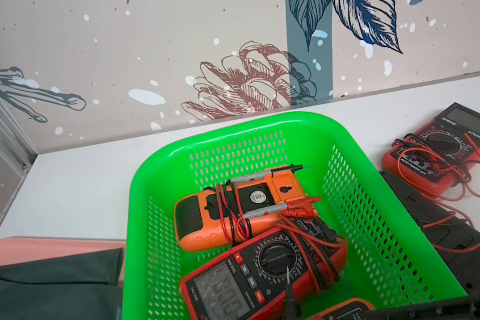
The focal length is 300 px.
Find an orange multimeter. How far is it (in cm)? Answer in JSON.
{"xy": [263, 190], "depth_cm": 39.3}
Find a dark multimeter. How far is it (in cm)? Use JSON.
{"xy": [444, 134], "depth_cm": 44.0}
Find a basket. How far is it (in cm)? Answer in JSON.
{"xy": [397, 271], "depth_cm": 28.1}
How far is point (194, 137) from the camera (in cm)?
39.5
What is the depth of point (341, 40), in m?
0.566
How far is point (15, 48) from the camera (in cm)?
49.9
